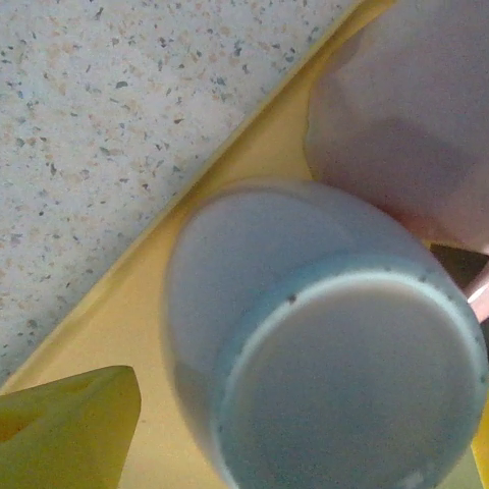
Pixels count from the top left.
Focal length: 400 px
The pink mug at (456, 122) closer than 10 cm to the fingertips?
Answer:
yes
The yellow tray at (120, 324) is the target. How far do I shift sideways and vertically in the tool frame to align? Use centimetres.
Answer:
left: 7.1 cm / down: 2.7 cm
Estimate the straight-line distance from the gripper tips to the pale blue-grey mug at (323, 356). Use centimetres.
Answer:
~3.3 cm
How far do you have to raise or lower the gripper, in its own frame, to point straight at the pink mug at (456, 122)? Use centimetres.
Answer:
up: 5.9 cm
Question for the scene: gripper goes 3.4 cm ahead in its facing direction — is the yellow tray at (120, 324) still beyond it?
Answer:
yes
